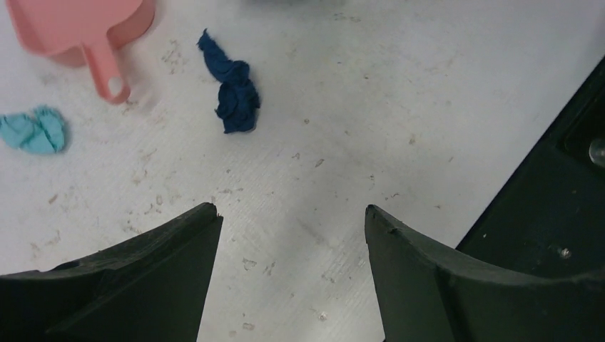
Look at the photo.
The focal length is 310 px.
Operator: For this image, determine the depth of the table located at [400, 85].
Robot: 12.5in
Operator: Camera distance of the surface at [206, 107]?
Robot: 12.6in
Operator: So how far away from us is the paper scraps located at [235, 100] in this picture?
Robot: 12.0in
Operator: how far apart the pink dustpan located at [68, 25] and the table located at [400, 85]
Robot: 14.3in
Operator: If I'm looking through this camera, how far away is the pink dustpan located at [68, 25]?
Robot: 13.0in
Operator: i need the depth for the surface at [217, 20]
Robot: 13.0in
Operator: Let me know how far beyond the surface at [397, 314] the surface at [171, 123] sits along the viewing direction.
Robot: 8.7in
